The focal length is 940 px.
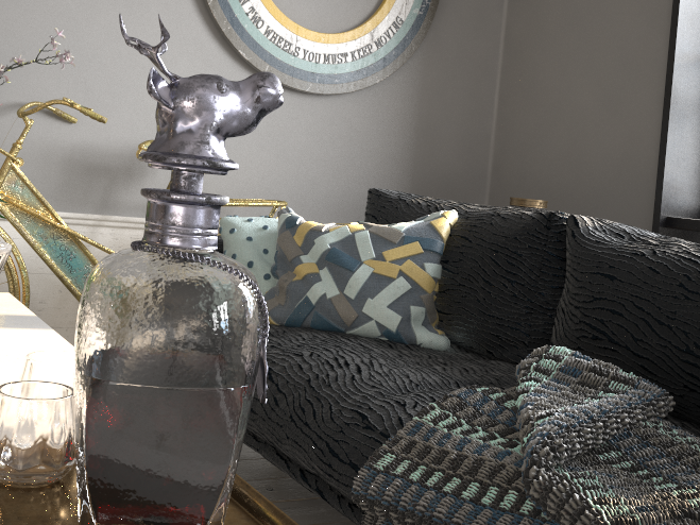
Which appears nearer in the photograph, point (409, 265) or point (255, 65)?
point (409, 265)

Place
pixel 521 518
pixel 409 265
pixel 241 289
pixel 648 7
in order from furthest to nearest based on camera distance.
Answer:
pixel 648 7
pixel 409 265
pixel 521 518
pixel 241 289

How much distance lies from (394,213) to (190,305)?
213 centimetres

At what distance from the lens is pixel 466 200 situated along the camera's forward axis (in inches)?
161

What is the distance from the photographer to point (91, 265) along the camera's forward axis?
10.1ft

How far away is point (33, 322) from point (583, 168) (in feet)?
8.31

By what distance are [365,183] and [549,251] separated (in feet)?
5.25

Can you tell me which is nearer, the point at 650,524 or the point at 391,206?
the point at 650,524

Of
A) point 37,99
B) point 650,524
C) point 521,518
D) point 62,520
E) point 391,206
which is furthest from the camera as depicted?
point 37,99

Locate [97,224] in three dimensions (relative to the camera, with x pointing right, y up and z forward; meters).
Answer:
(-0.88, 0.13, 3.27)

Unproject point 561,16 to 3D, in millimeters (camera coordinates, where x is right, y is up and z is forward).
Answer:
(863, 1000, 3771)

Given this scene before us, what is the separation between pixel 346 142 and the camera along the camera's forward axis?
3749 mm

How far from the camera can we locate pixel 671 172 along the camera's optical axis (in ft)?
10.8

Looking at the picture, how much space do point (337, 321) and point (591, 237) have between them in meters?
0.68

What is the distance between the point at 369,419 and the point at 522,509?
1.62ft

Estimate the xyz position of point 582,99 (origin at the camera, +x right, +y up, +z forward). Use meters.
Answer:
(0.91, 0.64, 3.66)

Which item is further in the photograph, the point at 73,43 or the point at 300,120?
the point at 300,120

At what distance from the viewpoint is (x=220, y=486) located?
0.72m

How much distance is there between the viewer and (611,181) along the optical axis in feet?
11.6

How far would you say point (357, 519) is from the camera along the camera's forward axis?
1782 mm

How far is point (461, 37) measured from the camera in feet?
13.0

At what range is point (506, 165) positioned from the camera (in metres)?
4.04

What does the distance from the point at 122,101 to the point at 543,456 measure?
91.1 inches
